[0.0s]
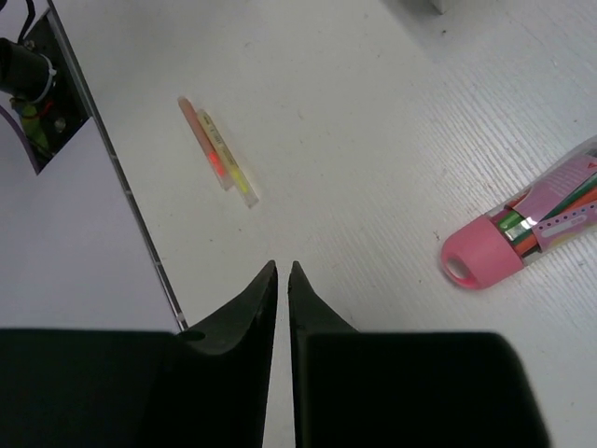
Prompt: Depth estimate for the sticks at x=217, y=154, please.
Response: 36.1 centimetres, roughly.

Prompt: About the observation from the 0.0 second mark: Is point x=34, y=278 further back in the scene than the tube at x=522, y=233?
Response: yes

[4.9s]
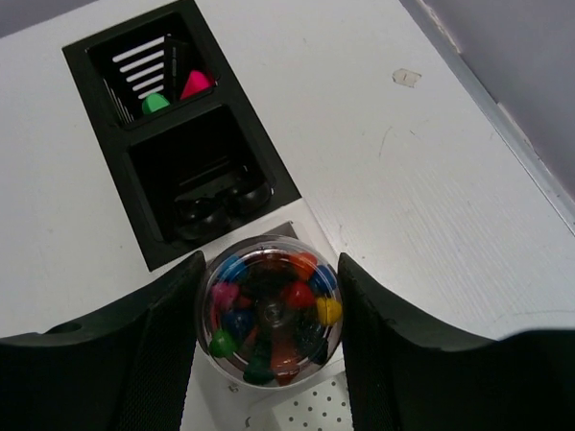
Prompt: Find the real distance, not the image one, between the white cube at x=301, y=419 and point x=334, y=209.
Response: Estimated: 19.1 centimetres.

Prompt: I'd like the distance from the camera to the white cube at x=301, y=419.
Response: Roughly 30.3 centimetres from the viewpoint.

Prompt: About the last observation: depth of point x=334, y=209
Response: Point x=334, y=209 sits about 37.6 centimetres away.

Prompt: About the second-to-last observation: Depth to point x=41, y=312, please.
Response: Somewhere near 46.5 centimetres.

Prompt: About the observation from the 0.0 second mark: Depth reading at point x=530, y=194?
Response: Depth: 22.1 centimetres.

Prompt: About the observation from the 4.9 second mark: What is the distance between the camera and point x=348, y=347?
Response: Maybe 11.9 centimetres.

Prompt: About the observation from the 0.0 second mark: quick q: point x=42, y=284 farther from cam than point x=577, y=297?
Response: yes

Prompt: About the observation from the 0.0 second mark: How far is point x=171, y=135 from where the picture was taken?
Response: 39.9 centimetres.

